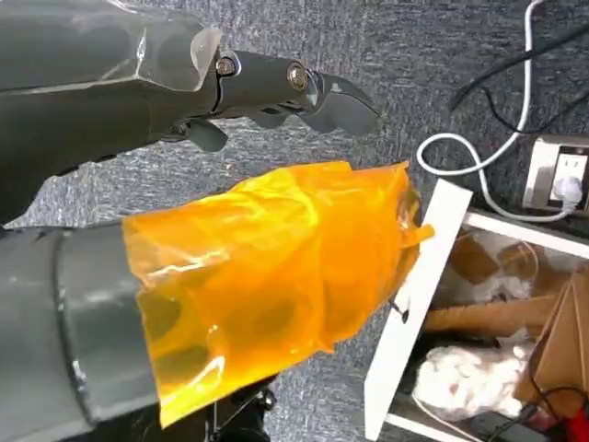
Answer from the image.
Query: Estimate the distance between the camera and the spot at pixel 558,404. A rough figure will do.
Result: ~604 mm
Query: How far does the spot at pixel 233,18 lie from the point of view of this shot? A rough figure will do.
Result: ~674 mm
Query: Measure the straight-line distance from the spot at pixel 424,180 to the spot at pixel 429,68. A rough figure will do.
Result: ~178 mm
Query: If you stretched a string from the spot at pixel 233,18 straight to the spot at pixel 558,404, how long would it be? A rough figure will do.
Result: ~807 mm
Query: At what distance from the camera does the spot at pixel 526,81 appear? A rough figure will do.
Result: ~596 mm
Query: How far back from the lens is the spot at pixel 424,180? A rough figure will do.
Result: ~662 mm
